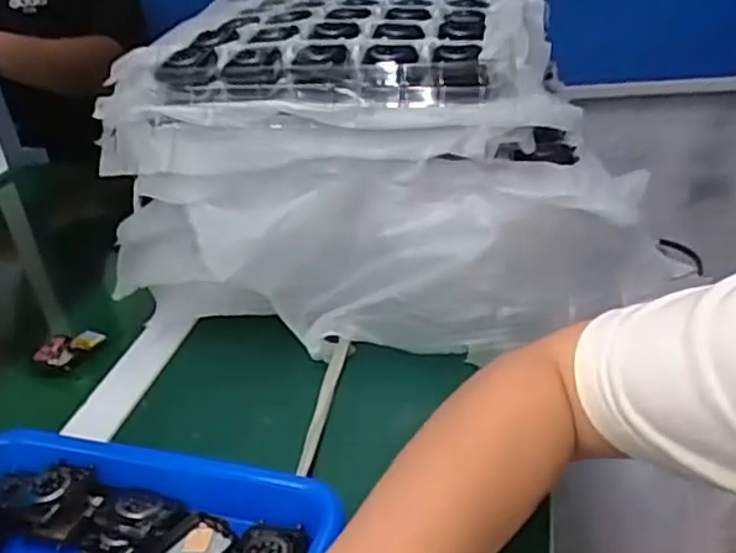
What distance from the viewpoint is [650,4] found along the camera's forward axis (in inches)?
33.66

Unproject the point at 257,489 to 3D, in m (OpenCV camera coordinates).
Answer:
(-0.060, 0.116, 0.390)

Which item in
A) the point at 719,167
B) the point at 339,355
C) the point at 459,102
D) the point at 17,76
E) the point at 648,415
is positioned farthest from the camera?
the point at 719,167

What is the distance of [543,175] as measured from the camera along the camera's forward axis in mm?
479

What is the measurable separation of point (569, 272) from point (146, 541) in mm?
314

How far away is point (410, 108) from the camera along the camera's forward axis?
453mm

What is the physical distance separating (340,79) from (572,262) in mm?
200

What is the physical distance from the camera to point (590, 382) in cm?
33.7

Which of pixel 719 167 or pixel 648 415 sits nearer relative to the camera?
pixel 648 415

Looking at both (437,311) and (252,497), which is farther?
(437,311)

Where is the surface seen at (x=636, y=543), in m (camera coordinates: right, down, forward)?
(0.288, 0.286, 0.768)

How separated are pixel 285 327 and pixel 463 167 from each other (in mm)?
180

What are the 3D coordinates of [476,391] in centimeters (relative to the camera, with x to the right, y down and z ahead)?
(5.6, 5.9, 36.5)

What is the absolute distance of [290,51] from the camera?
19.35 inches

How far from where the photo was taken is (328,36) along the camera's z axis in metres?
0.500

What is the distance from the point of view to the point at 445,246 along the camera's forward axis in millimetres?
475

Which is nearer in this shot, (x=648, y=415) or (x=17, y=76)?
(x=648, y=415)

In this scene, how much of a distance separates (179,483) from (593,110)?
2.971 feet

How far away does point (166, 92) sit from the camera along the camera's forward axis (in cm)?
49.3

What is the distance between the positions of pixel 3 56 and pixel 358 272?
704mm

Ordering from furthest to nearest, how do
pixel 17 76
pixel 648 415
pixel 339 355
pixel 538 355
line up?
pixel 17 76, pixel 339 355, pixel 538 355, pixel 648 415

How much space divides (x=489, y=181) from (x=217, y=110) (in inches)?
7.46

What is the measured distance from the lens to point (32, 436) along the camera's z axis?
0.440m
